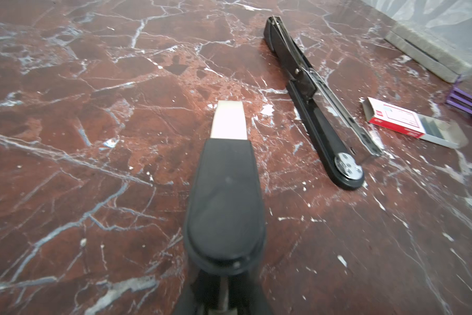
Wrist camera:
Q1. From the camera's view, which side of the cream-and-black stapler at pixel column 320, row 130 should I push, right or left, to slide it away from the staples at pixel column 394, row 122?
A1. Right.

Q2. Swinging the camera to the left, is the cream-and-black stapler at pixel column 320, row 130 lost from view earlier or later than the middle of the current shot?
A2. Earlier.

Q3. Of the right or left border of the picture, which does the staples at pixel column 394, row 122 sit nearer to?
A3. Right.

